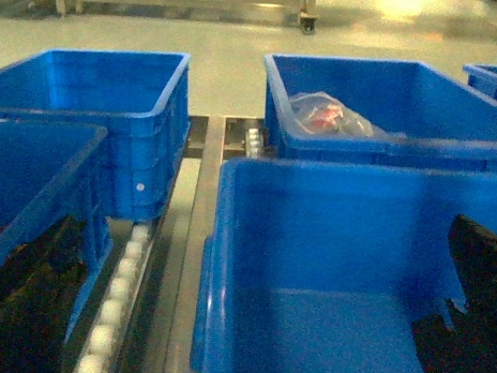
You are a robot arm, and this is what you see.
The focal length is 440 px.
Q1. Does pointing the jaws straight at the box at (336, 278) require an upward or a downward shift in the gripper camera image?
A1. Down.

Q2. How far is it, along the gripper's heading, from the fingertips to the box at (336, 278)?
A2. ~26 centimetres.

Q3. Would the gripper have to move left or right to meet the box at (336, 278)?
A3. Right.

